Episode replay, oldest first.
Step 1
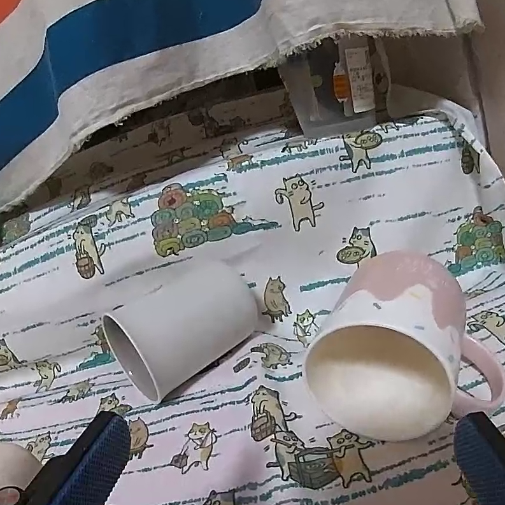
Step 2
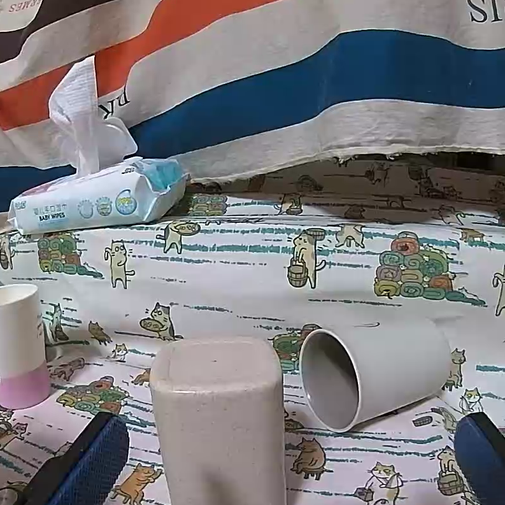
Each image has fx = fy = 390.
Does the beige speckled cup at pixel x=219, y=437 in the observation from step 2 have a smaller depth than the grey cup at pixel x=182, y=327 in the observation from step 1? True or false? true
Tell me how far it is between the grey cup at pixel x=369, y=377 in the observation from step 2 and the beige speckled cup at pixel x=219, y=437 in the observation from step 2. 132 millimeters
